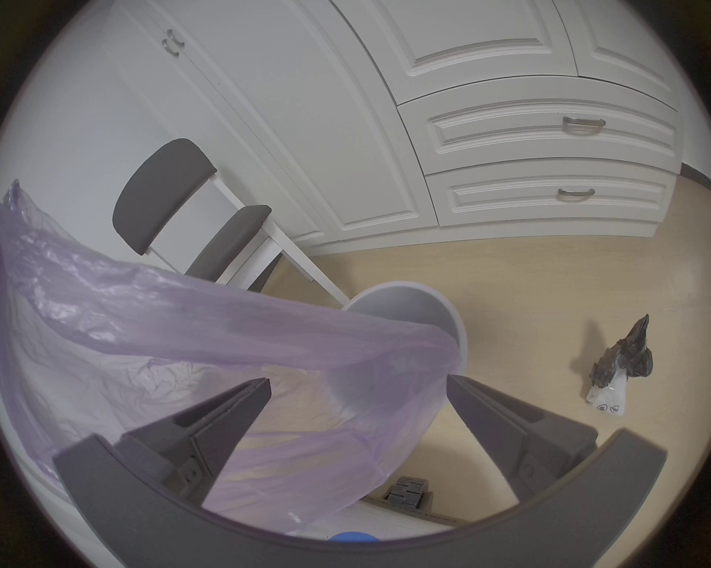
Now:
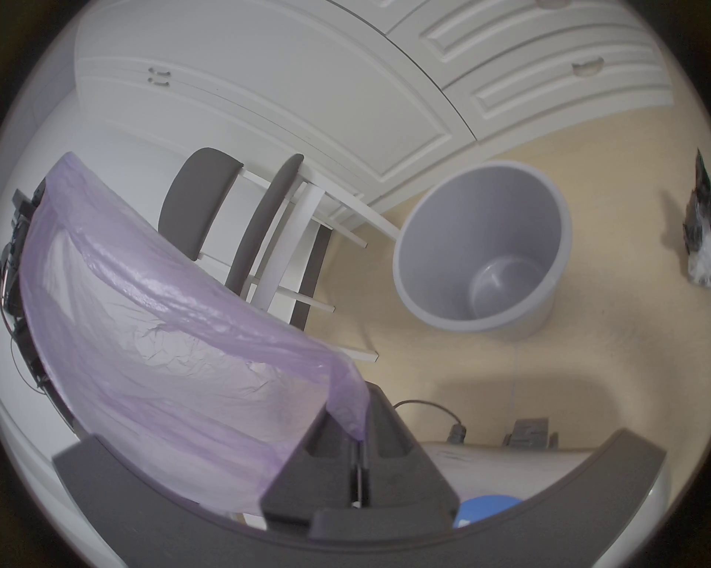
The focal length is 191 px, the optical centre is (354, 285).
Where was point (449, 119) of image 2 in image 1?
[421, 201]
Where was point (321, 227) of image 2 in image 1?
hidden
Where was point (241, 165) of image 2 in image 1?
[214, 171]
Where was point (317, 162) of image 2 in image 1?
[291, 194]
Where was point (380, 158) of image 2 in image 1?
[348, 211]
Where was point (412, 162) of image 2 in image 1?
[376, 224]
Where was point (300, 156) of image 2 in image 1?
[267, 210]
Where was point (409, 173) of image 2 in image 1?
[370, 232]
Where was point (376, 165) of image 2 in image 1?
[342, 215]
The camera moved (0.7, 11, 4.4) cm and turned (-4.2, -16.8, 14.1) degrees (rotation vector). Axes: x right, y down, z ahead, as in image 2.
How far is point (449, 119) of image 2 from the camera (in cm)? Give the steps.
Same point in image 1: (421, 201)
Lens distortion: too large to triangulate
Estimated depth: about 37.8 cm
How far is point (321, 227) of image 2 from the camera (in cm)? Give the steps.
Same point in image 1: hidden, so can't triangulate
Estimated depth: about 123.5 cm
